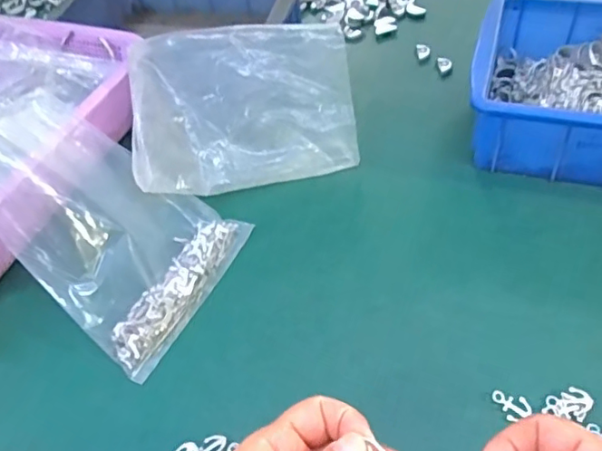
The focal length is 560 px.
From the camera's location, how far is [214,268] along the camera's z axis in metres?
0.430

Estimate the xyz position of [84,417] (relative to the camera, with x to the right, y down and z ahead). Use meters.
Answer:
(-0.139, 0.124, 0.361)

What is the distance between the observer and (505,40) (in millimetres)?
543

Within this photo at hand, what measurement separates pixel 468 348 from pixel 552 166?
0.568ft

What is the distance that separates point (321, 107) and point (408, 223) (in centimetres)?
12.0

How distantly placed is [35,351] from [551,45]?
513 mm

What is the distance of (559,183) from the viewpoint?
0.453m

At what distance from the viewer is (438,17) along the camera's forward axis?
0.636 meters

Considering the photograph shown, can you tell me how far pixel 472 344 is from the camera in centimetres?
37.4

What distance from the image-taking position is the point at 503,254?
16.46 inches

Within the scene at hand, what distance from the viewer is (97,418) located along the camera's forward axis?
1.181ft

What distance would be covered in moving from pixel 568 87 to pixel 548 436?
32.8 centimetres

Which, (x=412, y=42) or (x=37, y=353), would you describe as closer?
(x=37, y=353)

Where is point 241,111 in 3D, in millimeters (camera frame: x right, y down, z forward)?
(-49, -94, 464)

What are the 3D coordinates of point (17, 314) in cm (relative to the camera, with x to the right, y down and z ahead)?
(-20.9, 6.6, 41.5)

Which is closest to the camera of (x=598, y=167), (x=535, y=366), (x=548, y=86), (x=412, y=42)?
(x=535, y=366)

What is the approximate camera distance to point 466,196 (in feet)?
1.496

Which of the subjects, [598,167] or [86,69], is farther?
[86,69]

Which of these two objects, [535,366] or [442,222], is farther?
[442,222]

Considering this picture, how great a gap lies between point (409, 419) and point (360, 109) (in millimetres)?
308

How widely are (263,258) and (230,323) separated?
0.061m

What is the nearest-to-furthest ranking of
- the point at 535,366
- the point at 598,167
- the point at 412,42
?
the point at 535,366 → the point at 598,167 → the point at 412,42

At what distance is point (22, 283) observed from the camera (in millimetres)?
434
